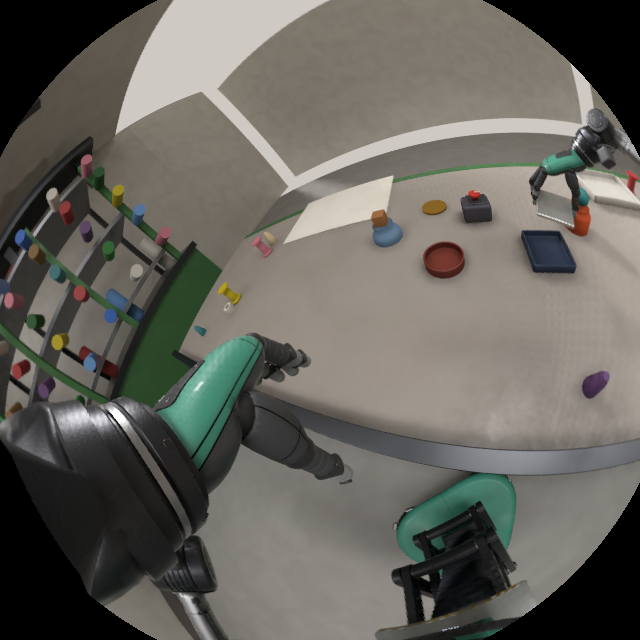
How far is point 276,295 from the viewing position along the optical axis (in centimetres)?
82.5

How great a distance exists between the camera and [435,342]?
0.402 m

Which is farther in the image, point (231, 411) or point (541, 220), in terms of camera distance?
point (541, 220)

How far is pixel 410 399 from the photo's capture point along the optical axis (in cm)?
37.3

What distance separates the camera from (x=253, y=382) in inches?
4.13

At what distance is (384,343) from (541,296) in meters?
0.391

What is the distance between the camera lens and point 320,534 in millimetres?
878

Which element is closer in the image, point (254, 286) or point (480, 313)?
point (480, 313)

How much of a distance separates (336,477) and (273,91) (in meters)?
6.956

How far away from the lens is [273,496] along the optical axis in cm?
118.6

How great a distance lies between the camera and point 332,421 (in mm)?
386

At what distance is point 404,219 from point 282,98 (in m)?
6.265

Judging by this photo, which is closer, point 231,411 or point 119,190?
point 231,411

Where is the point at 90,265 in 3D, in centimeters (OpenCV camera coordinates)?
(-193.6, -46.0, 103.8)

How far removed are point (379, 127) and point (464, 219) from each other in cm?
562.9

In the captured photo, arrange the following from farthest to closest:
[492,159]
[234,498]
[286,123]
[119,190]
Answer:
[286,123]
[492,159]
[234,498]
[119,190]

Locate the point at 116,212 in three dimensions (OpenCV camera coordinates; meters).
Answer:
(-3.529, -1.864, 2.219)

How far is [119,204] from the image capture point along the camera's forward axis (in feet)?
3.338

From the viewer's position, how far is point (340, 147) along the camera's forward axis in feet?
15.071

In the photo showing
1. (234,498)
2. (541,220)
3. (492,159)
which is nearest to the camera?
(541,220)

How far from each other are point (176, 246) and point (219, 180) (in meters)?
1.891

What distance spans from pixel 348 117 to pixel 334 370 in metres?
6.133

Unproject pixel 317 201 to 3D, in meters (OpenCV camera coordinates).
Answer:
(-0.015, -0.694, 1.138)
